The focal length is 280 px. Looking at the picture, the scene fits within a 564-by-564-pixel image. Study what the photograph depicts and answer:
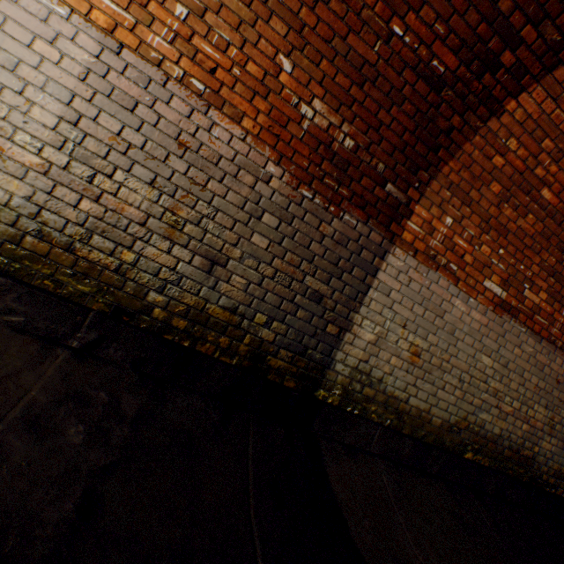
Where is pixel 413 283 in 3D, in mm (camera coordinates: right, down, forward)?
(1286, 13, 2752)

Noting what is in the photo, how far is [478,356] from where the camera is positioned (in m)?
3.09

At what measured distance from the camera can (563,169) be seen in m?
2.88

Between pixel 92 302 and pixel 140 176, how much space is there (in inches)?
36.0

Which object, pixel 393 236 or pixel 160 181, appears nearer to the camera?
pixel 160 181

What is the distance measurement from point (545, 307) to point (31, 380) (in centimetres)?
485

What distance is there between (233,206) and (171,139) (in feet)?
2.02

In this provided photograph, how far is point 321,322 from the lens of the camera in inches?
96.4

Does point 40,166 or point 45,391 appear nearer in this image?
point 45,391

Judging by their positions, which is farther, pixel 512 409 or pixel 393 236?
pixel 512 409

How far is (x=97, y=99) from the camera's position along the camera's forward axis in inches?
72.4

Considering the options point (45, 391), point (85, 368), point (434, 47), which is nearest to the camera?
point (45, 391)

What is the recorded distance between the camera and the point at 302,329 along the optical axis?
2395mm

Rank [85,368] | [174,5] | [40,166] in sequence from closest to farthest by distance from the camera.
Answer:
1. [85,368]
2. [40,166]
3. [174,5]

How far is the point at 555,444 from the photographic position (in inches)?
143

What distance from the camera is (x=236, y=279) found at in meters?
2.19

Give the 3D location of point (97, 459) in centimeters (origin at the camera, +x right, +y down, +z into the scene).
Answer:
(-87, 84, 133)

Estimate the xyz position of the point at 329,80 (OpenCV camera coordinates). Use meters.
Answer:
(0.38, -1.63, 2.29)

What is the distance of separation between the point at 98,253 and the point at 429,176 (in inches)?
113

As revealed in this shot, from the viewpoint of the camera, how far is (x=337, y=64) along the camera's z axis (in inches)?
89.5

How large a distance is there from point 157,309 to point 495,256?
3.40 metres

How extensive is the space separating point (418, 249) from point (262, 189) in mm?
1621

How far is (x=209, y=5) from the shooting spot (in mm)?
1986
